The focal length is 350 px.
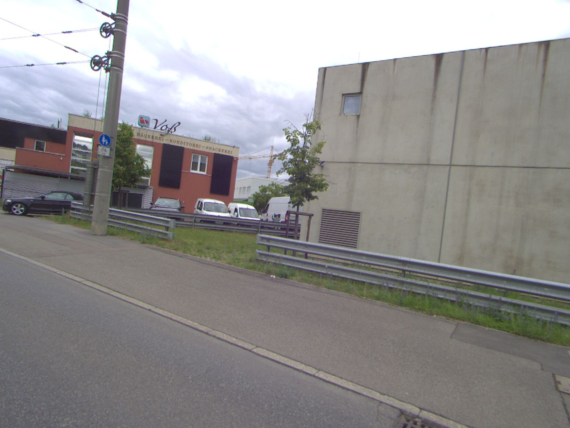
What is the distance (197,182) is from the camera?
3086 centimetres

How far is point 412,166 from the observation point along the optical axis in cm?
1227

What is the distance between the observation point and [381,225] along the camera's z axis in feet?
41.6

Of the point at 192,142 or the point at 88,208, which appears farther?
the point at 192,142

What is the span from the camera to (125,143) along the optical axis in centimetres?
1736

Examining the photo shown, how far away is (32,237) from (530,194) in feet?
49.8

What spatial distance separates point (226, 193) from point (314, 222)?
19.0 metres

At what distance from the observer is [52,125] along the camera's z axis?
34.4 m

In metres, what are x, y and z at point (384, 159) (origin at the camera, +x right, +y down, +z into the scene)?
(3.61, -1.90, 12.78)

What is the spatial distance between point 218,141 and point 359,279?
87.2 ft

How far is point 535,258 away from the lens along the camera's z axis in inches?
408

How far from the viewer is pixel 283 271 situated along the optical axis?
8988 millimetres

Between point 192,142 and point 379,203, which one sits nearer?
point 379,203

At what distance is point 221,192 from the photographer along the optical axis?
3160 cm

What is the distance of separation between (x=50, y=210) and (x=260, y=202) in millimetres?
20123

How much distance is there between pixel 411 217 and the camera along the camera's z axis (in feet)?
39.9

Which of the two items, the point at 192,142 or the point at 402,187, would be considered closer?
the point at 402,187

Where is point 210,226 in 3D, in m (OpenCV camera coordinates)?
(-4.32, 0.70, 20.35)

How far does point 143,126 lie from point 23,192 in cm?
968

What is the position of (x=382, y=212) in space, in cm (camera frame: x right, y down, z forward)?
(352, -6, 1268)

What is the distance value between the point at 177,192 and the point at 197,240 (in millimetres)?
17017

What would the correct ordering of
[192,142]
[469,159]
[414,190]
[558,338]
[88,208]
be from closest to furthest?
[558,338] < [469,159] < [414,190] < [88,208] < [192,142]

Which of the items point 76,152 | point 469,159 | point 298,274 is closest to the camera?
point 298,274
